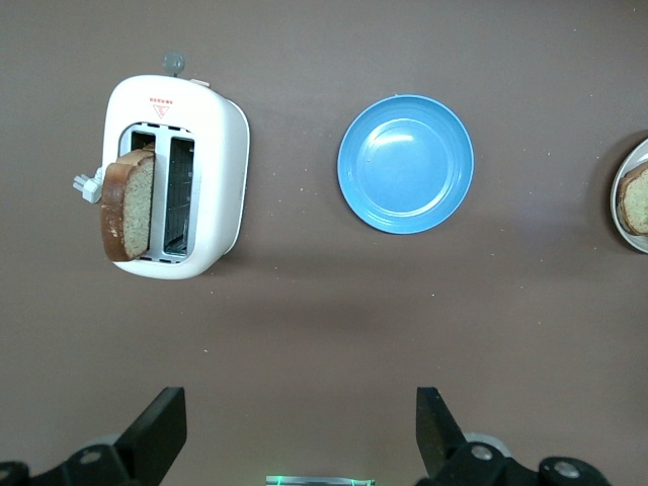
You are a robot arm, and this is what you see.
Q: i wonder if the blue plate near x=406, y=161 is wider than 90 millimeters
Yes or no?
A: Yes.
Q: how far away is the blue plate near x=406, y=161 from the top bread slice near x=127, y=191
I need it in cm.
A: 38.5
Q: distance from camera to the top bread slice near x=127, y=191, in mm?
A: 359
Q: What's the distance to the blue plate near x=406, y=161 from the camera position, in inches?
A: 23.0
